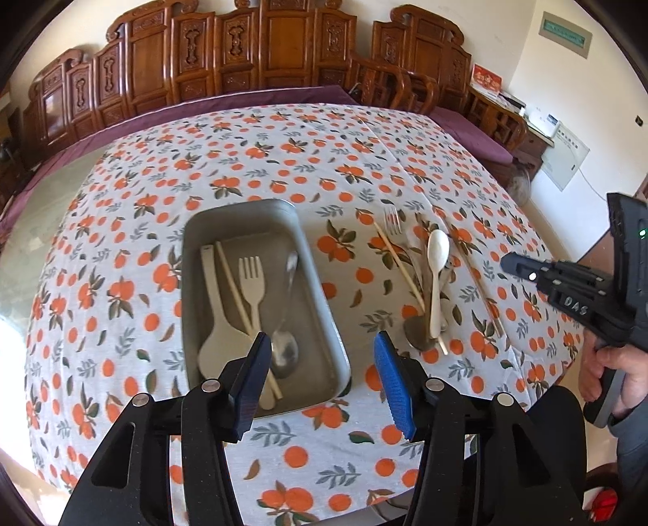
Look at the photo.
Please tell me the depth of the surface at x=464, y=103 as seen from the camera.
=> about 113.2 cm
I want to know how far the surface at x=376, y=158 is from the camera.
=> about 43.4 cm
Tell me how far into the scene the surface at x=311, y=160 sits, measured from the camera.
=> about 40.3 cm
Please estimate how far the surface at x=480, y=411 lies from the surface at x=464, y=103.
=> about 179.5 cm
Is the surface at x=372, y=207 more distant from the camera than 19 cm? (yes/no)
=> yes
